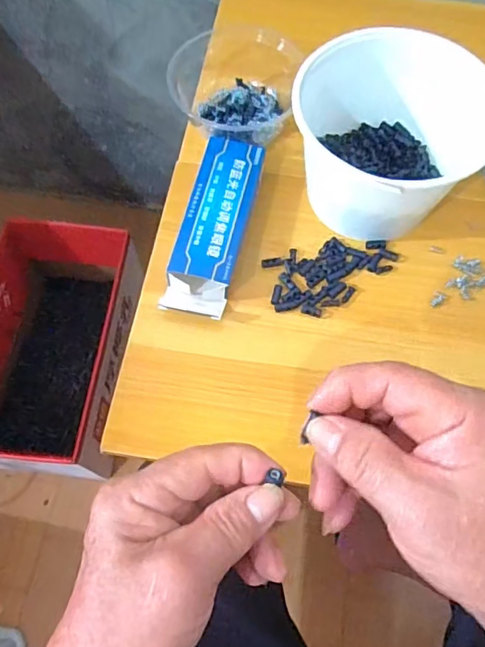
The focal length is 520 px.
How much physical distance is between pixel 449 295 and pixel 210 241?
221 millimetres

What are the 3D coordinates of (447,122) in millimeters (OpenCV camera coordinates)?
(181, -177, 456)

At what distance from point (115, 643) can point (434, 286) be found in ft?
1.265

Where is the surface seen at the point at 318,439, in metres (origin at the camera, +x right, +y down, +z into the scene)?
(0.035, 0.053, 0.235)

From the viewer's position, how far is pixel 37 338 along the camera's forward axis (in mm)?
907

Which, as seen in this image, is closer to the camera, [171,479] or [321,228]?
[171,479]

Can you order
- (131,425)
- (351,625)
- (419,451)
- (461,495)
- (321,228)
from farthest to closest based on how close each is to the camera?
(351,625), (321,228), (131,425), (419,451), (461,495)

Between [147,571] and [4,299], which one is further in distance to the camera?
[4,299]

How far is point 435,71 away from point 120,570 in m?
0.448

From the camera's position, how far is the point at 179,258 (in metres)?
0.452

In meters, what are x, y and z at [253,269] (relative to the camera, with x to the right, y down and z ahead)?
(0.010, -0.051, 0.483)

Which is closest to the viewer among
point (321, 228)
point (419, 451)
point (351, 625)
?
point (419, 451)

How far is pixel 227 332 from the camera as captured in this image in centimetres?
45.9

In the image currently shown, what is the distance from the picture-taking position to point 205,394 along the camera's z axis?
1.430 ft

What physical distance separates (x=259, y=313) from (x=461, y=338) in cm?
17.7

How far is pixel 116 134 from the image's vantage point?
943 millimetres

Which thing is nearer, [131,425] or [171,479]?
[171,479]

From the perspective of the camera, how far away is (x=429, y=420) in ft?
0.714

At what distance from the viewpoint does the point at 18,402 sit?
2.872ft

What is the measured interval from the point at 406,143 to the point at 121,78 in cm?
53.0

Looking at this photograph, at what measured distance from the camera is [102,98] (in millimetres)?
880

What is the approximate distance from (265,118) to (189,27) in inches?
11.63

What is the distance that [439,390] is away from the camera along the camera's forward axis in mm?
218
